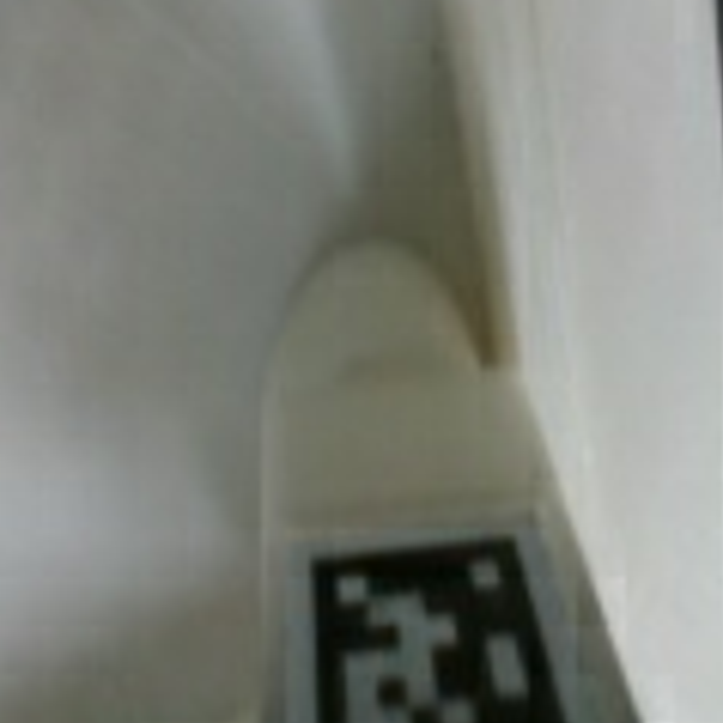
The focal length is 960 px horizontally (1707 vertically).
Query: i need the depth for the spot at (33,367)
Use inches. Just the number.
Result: 5.3
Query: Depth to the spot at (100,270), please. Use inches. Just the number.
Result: 5.2
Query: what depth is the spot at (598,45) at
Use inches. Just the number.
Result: 4.2
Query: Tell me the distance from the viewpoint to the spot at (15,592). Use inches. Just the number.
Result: 5.5
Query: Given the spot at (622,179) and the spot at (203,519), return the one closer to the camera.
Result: spot at (622,179)
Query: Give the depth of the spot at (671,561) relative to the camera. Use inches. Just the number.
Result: 4.8
